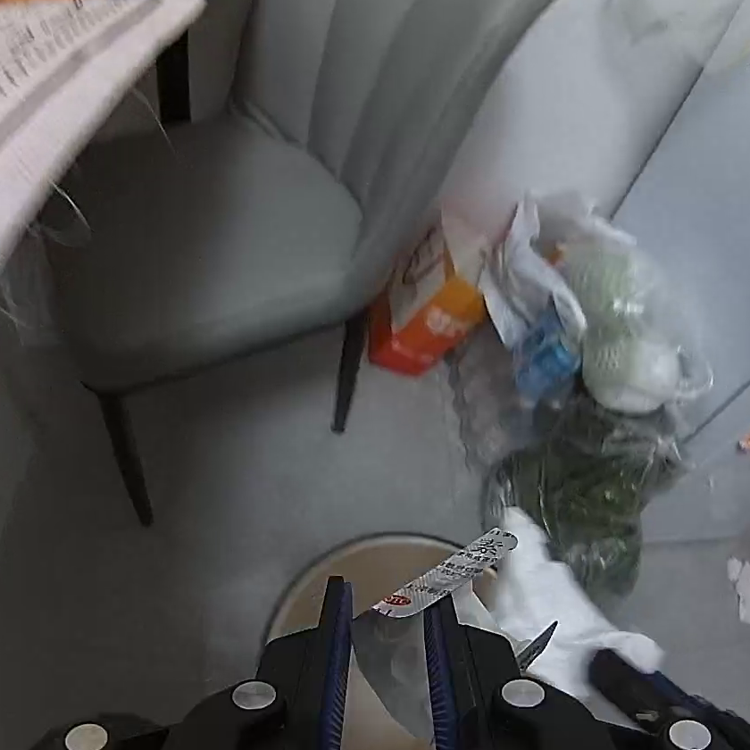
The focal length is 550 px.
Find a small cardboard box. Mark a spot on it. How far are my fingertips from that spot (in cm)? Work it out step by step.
Where the fingertips would meet: at (381, 596), depth ≈ 13.1 cm
Small cardboard box: at (429, 306), depth ≈ 92.8 cm
Ahead = object depth − fingertip depth = 92.8 − 13.1 = 79.7 cm
Right of the fingertips ≈ 8.2 cm
Down from the fingertips ≈ -28.9 cm
Total distance = √(ahead² + right² + down²) = √(79.7² + 8.2² + (-28.9)²) = 85.2 cm
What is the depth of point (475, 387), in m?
0.991
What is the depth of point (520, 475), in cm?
87.7
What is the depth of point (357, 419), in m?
1.013
